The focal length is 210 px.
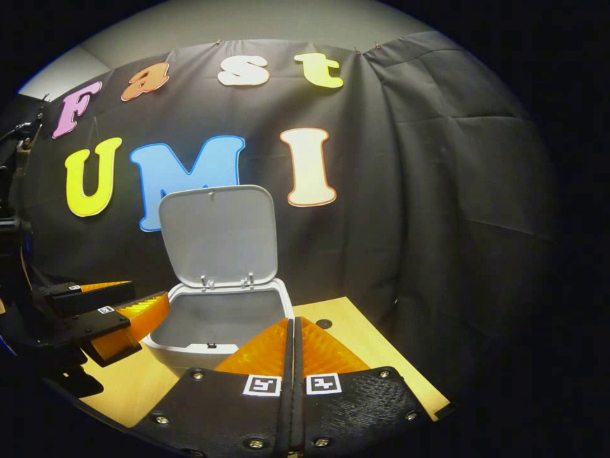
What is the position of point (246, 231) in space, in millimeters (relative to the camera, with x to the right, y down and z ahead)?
(-99, 5, 333)

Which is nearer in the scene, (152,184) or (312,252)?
(152,184)

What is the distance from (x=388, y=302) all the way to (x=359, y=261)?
30.8 centimetres

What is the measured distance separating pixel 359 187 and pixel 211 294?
62.2cm

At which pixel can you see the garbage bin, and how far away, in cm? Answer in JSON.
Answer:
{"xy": [190, 353], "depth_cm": 16.5}

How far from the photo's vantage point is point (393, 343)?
0.783 metres

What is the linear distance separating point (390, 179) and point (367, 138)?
0.198 meters

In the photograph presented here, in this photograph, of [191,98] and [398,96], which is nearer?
[191,98]

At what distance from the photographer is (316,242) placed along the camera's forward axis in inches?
27.69

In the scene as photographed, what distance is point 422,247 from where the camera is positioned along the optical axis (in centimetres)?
69.4

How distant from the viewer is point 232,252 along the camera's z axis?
13.46 inches

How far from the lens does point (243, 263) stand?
0.353 m

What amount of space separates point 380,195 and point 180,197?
0.677 m

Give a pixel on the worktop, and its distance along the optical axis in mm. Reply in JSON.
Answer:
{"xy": [361, 344], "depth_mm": 501}

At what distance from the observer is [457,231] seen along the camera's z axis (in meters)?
0.566

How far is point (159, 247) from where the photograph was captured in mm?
508

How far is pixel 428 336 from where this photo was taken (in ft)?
2.088

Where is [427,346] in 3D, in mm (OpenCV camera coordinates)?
(554, 581, 626)

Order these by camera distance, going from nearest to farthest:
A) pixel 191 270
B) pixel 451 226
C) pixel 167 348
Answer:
pixel 167 348, pixel 191 270, pixel 451 226
